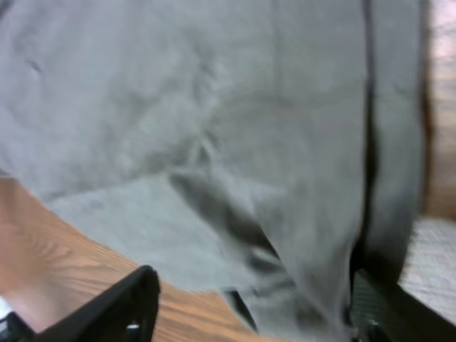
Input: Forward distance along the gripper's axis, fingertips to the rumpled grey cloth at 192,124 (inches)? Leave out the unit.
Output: 3.5
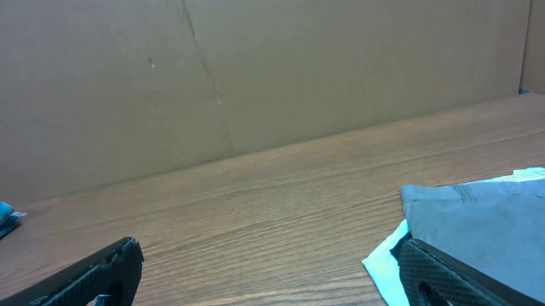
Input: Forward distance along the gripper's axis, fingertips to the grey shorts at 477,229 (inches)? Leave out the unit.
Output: 6.6
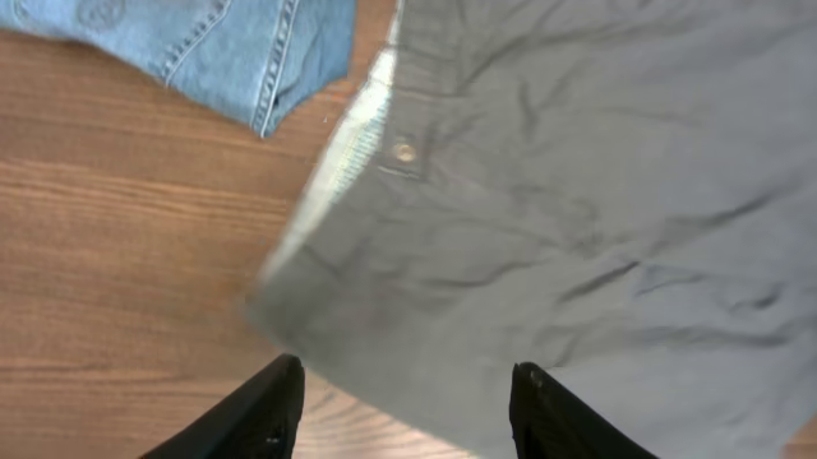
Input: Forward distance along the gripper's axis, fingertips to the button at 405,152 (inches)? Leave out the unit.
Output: 11.2
